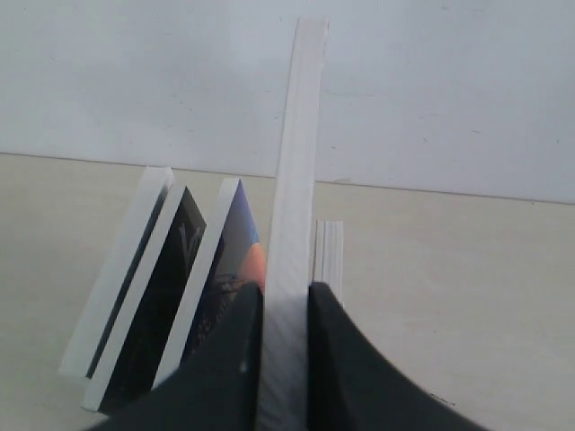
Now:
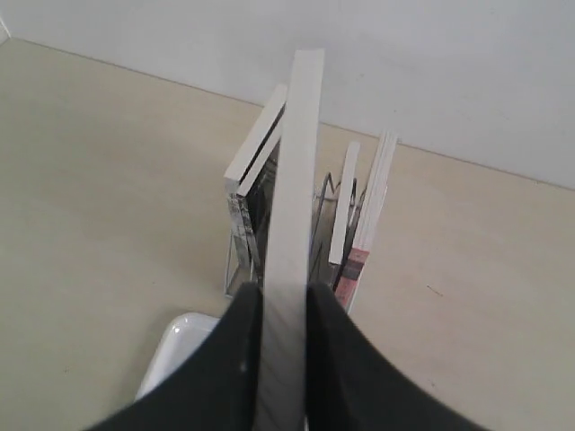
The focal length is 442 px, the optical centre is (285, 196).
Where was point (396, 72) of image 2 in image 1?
[325, 101]
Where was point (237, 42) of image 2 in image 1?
[104, 97]
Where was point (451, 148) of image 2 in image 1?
[416, 179]
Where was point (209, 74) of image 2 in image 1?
[84, 141]
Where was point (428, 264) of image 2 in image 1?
[424, 356]
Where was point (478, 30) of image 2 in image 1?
[424, 28]
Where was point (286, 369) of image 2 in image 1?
moved
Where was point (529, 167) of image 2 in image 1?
[519, 186]
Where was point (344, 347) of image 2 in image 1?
on the gripper
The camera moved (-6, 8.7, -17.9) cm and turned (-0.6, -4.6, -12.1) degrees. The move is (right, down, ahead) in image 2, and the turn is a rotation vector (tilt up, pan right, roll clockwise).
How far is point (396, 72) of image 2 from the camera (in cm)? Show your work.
Match in image 1: (325, 101)
Lens distortion: small
Corrected for the turn = (325, 101) rotated by (0.6, 4.6, 12.1) degrees = (381, 109)
Parallax in y = 109 - 72 = 37 px
Pixels from centre = 109 - 196 = -87 px
Depth = (focal length · move down - pixels from centre · move ahead) / parallax = (442 · 8.7 - (-87) · (-17.9)) / 37 = (3845.4 - 1557.3) / 37 = 2288.1 / 37 = 61.8 cm
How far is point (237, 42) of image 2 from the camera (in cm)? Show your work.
Match in image 1: (104, 97)
Lens distortion: small
Corrected for the turn = (104, 97) rotated by (0.6, 4.6, 12.1) degrees = (168, 64)
Parallax in x = 168 - 237 = -69 px
Pixels from centre = 168 - 285 = -117 px
Depth = (focal length · move right - pixels from centre · move ahead) / parallax = (442 · (-6) - (-117) · (-17.9)) / (-69) = (-2652 - 2094.3) / (-69) = -4746.3 / (-69) = 68.8 cm
